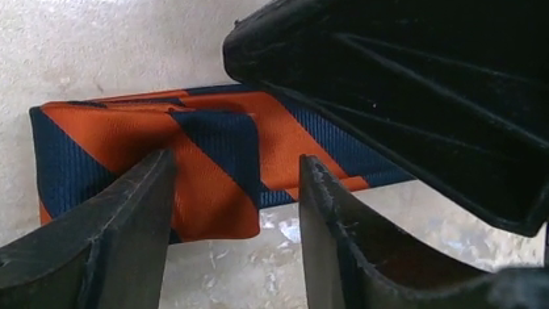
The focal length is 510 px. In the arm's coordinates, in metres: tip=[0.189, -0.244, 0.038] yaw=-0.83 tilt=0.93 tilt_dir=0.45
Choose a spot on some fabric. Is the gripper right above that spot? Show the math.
Fabric: at (238, 140)
Where the gripper would land: (224, 165)
Gap right in the image ≈ 0.005 m
Gap up in the image ≈ 0.008 m
Image right, in the arm's axes = (cos(yaw), sin(yaw)) = (cos(-0.83), sin(-0.83)) = (0.675, -0.738)
Image up, in the arm's axes = (-sin(yaw), cos(yaw)) = (0.738, 0.675)
Move = gap right × image right + gap up × image up = 0.005 × (0.675, -0.738) + 0.008 × (0.738, 0.675) = (0.009, 0.002) m
New position = tip + move = (0.189, -0.244) + (0.009, 0.002) = (0.198, -0.242) m
Length of the move = √(0.009² + 0.002²) = 0.009 m
Lined up (within 0.02 m)? 0.009 < 0.02, so yes
